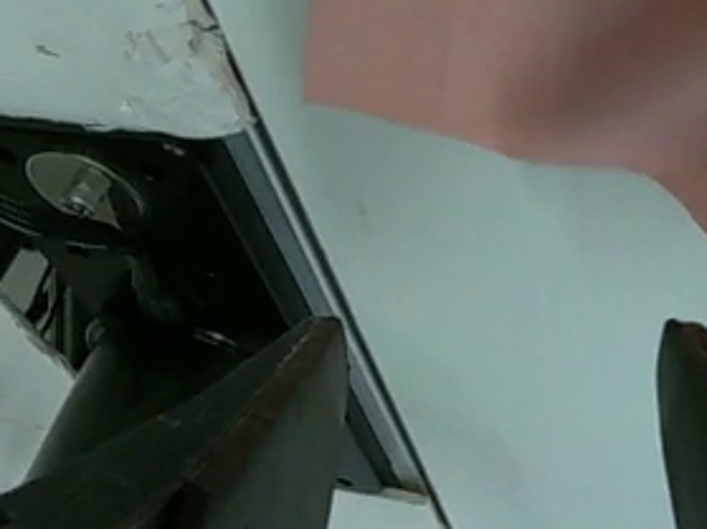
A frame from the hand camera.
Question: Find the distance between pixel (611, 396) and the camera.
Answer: 27.2 centimeters

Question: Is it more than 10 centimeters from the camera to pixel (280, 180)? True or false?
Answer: true

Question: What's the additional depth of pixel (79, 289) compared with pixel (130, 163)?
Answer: 6.4 centimeters

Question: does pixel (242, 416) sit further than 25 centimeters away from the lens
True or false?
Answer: false

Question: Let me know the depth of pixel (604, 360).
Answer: 25.7 centimeters

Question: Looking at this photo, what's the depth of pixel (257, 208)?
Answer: 23.9 centimeters

